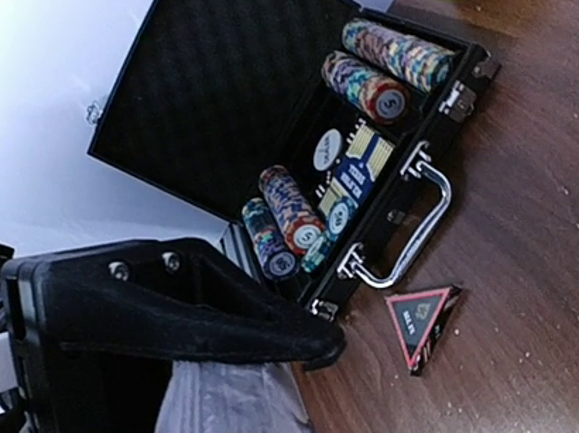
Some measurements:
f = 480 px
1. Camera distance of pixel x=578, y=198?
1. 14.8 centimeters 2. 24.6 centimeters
2.
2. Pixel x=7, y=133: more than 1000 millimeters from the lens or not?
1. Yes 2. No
2.
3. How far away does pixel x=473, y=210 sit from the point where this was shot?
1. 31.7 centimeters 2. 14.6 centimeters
1.
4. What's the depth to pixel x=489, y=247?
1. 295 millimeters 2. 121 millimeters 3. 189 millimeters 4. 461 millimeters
1.
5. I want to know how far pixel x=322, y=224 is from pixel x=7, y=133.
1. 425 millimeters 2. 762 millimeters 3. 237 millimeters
1.
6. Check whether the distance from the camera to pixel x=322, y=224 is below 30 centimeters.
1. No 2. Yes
1.
